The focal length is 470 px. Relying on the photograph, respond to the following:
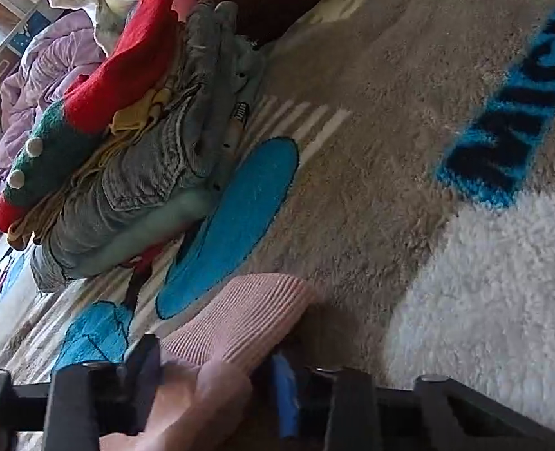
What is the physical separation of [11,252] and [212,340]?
2.740ft

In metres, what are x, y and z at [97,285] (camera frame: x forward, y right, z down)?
(0.335, -0.132, 0.044)

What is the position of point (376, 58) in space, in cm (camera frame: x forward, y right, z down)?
(24.8, 5.6, -9.0)

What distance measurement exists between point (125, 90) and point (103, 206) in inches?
2.79

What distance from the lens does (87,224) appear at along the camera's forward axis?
0.936 feet

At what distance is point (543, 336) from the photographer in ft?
0.332

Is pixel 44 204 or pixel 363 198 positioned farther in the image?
pixel 44 204

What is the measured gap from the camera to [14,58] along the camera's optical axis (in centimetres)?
148.0

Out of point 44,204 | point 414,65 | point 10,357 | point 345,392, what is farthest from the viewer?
point 10,357

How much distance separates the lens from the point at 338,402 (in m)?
0.082

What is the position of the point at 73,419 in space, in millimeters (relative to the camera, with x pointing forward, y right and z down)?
(71, -34, 33)

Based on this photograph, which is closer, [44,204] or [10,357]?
[44,204]

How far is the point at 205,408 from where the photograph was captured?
0.119 metres

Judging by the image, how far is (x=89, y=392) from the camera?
0.082 metres

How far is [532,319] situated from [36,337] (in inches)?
15.30

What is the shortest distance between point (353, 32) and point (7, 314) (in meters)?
0.501

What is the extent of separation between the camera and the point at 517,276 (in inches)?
4.58

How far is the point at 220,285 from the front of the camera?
0.210 m

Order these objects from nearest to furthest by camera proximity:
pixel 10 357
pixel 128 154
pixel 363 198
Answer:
pixel 363 198 < pixel 128 154 < pixel 10 357

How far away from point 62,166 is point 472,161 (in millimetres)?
240

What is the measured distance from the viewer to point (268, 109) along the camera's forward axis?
0.995 ft

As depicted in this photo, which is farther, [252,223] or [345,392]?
[252,223]

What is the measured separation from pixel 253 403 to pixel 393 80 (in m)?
0.161
